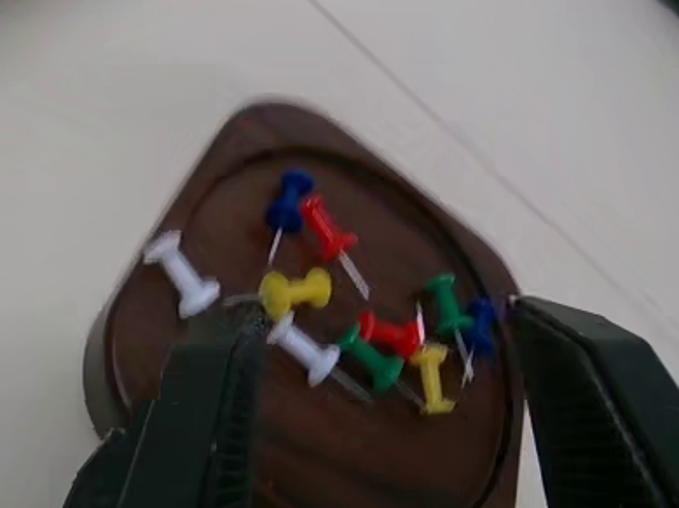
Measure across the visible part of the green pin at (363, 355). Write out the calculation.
True span ~ 1.7 cm
Edges: (342, 339), (396, 381)
Span in pixels = sqrt((396 - 342)**2 + (381 - 339)**2) = 68 px
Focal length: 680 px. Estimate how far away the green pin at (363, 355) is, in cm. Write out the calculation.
Distance from the camera = focal length * true span / span in pixels = 680 * 1.7 / 68 = 17.0 cm
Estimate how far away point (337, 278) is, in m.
0.166
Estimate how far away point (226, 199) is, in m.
0.155
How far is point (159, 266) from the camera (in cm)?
13.6
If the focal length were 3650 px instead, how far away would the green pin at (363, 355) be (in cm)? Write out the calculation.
Distance from the camera = focal length * true span / span in pixels = 3650 * 1.7 / 68 = 91.2 cm
